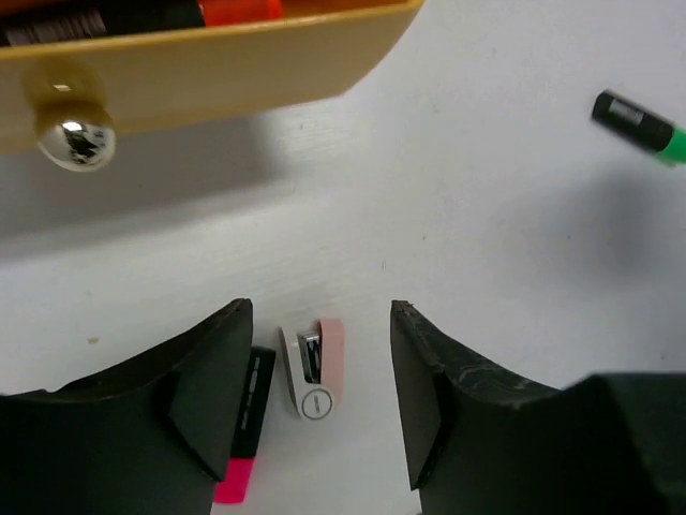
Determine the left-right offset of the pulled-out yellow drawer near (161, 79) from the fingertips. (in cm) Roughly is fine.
Left by 5 cm

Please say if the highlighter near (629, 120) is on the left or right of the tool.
Right

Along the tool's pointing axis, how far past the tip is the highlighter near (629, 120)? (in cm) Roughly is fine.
Roughly 23 cm

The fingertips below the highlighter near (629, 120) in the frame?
Yes

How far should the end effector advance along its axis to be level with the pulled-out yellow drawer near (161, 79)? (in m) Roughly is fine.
Roughly 0.04 m

